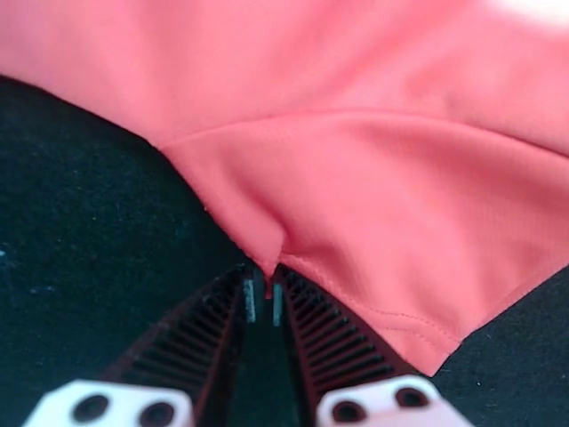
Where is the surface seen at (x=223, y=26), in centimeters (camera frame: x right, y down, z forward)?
(-1.7, -5.2, 11.7)

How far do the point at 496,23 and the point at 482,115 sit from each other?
2.6 centimetres

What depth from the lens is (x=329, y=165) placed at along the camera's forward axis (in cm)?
12.9

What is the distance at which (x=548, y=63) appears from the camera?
11.8 centimetres

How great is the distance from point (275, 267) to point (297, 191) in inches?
1.06

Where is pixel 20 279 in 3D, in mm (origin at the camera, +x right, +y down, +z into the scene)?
(-105, 30, 164)

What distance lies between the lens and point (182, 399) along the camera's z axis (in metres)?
0.074

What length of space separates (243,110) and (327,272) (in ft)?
0.206

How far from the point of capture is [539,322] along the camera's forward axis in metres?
0.164

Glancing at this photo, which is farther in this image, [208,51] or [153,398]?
[208,51]

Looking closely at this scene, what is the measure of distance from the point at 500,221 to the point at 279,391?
11.9 centimetres

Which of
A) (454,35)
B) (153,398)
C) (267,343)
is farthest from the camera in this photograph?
(267,343)

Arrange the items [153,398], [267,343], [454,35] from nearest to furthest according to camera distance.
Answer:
1. [153,398]
2. [454,35]
3. [267,343]

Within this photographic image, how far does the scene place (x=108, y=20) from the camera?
11.7 cm

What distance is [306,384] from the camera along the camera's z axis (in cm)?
8.3

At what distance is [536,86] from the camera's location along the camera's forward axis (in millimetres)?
119

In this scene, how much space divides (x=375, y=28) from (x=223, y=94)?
48 millimetres

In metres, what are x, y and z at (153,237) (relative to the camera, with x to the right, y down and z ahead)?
(-0.048, 0.012, 0.152)

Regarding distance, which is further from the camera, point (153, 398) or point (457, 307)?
point (457, 307)

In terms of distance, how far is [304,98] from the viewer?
124 millimetres

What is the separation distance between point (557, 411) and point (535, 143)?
0.144 m

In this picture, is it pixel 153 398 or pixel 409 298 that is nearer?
pixel 153 398

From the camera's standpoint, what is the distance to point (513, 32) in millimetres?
116
